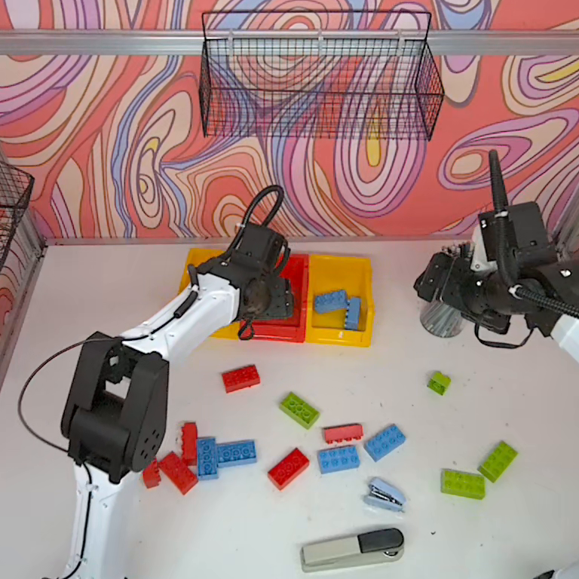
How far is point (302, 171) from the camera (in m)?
1.167
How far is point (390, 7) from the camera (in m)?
0.918
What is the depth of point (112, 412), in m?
0.563
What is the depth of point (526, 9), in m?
0.922
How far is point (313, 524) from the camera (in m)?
0.852
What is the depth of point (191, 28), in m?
0.931
